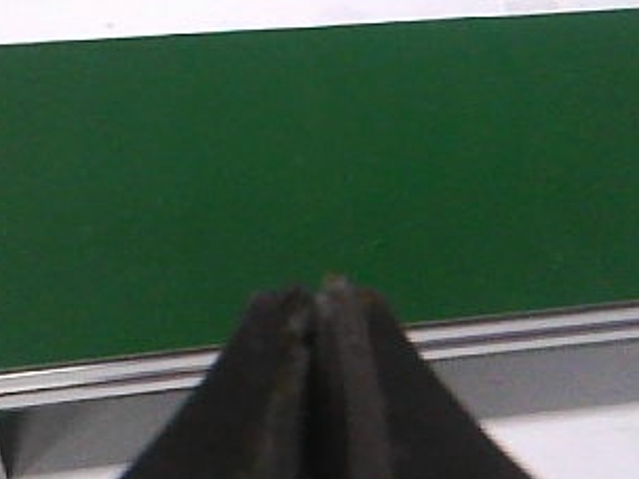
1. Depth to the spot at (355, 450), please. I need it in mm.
87mm
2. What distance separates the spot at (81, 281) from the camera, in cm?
34.6cm
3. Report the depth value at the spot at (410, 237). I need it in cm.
36.7cm
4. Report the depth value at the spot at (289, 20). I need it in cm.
53.4cm
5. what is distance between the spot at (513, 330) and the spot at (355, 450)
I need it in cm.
27.5cm
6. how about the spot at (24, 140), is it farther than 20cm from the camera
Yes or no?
Yes
